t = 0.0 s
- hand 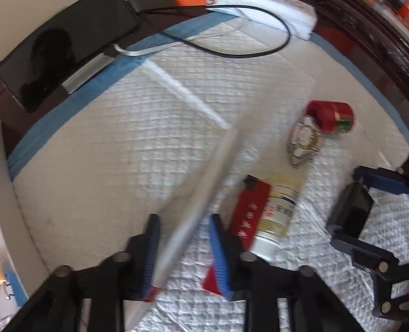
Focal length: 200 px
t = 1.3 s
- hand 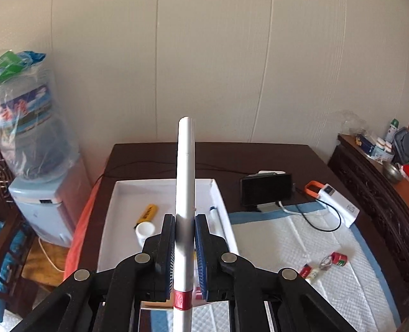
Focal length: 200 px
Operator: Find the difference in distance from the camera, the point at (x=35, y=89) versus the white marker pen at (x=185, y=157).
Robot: about 23.1 cm
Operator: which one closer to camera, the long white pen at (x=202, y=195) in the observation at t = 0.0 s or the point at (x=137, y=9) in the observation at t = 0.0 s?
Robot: the long white pen at (x=202, y=195) in the observation at t = 0.0 s
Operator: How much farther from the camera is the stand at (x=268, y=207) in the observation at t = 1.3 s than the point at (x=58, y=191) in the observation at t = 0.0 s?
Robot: 34.7 cm
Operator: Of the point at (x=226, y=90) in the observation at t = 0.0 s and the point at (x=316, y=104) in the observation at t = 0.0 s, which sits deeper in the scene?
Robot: the point at (x=226, y=90) in the observation at t = 0.0 s
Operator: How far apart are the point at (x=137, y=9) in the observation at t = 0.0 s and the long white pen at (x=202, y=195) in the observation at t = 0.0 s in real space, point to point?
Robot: about 21.5 cm
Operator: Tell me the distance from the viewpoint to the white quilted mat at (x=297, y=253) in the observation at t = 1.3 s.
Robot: about 37.6 cm
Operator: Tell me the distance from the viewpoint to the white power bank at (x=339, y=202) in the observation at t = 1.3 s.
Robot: about 47.0 cm
